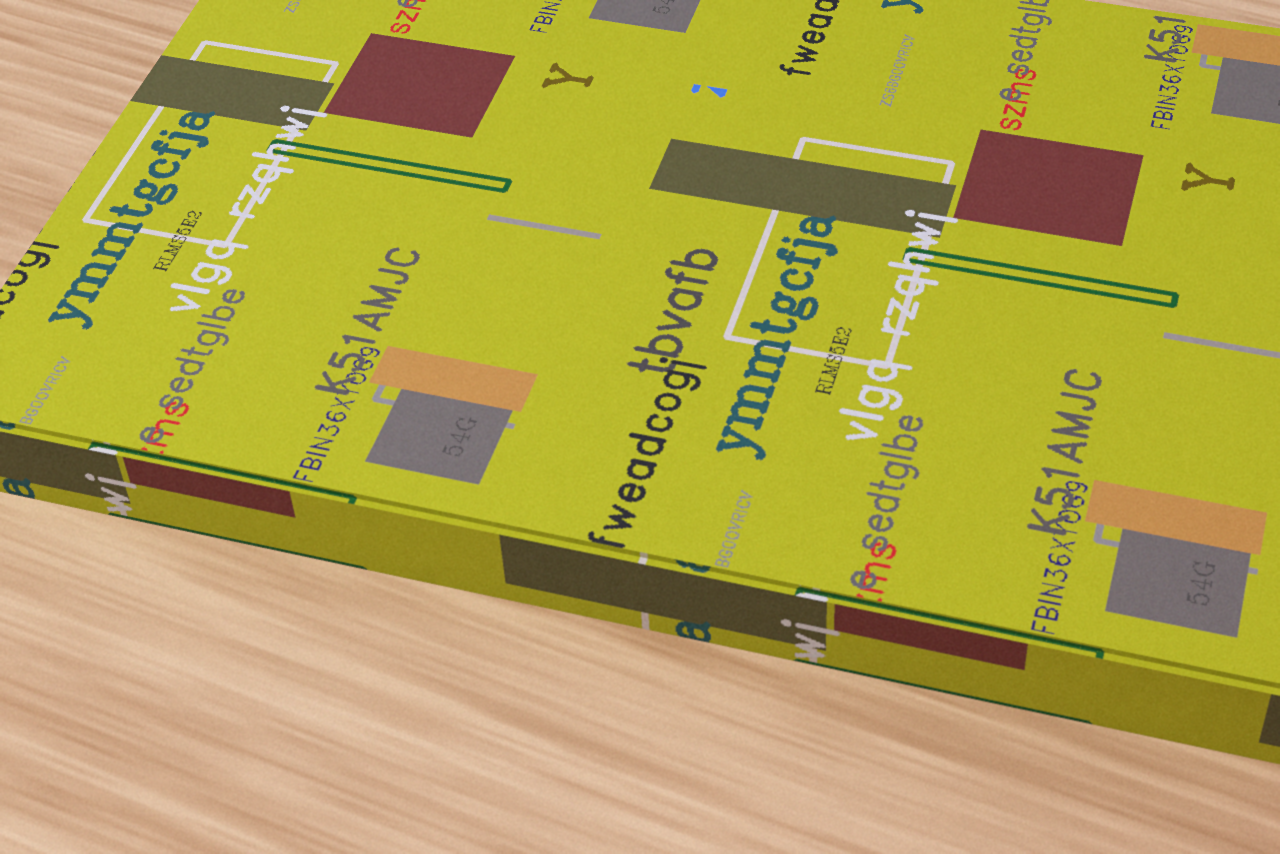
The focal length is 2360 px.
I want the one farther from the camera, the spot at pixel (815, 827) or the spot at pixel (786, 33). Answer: My answer is the spot at pixel (786, 33).
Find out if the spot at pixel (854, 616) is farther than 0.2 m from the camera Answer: Yep
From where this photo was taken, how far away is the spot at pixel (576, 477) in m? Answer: Approximately 0.302 m.
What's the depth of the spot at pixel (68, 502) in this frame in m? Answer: 0.320 m from the camera.
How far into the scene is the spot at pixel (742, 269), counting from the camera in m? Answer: Somewhere near 0.327 m.
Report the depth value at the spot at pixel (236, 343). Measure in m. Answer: 0.321 m.
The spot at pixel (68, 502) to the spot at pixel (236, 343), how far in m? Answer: Roughly 0.031 m in a straight line.
